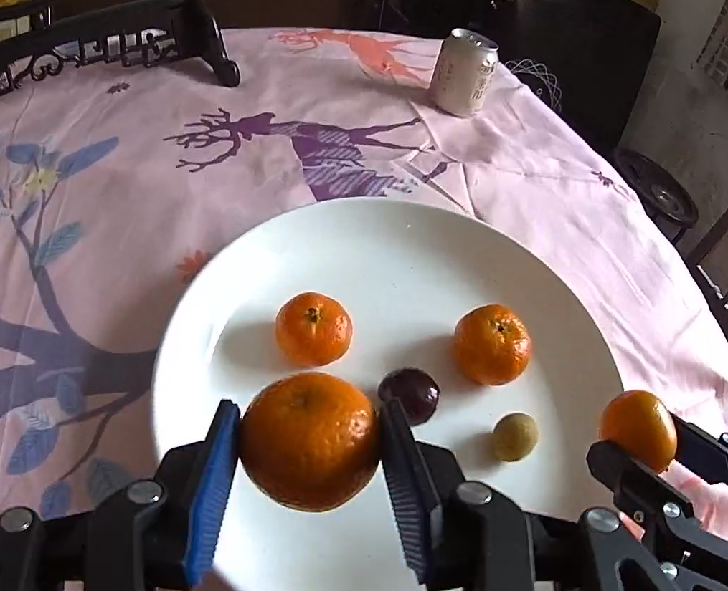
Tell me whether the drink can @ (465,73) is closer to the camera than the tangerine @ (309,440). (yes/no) No
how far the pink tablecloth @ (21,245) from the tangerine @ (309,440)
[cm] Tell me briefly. 26.9 centimetres
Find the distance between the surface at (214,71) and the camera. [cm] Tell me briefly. Maybe 41.9 centimetres.
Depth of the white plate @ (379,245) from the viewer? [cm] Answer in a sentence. The camera is 27.8 centimetres from the white plate @ (379,245).
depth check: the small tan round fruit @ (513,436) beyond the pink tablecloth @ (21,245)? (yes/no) No
